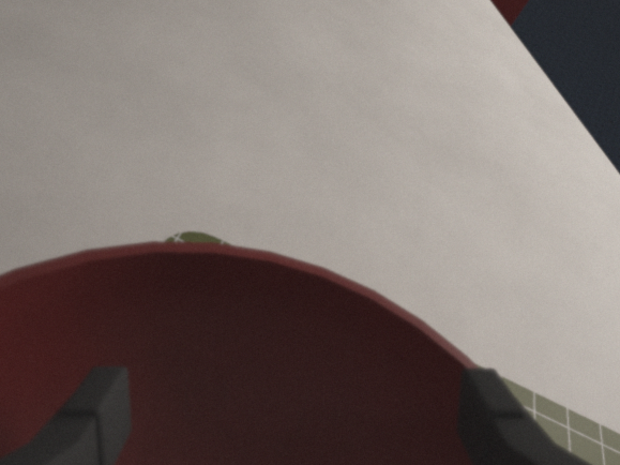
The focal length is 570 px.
<question>I'd like the distance from the camera to the surface at (220, 249). [metres]</question>
<answer>0.135 m</answer>
<question>What's the z-distance of the surface at (428, 398) from the camera? [metres]</question>
<answer>0.148 m</answer>
<question>Compute the depth of the surface at (422, 141) in camera coordinates. [metres]</question>
<answer>0.288 m</answer>
<question>Range to the surface at (394, 392)? [metres]</question>
<answer>0.151 m</answer>
<question>The surface at (518, 130) or the surface at (136, 34), farther from camera?</question>
<answer>the surface at (518, 130)</answer>
<question>Are the camera and the surface at (301, 68) separated by more than 0.42 m?</question>
<answer>no</answer>
<question>Between the surface at (394, 392) and the surface at (422, 141), what's the distance? [metres]</question>
<answer>0.167 m</answer>
<question>How far is the surface at (428, 398) to the surface at (220, 249)? [metres]</question>
<answer>0.066 m</answer>
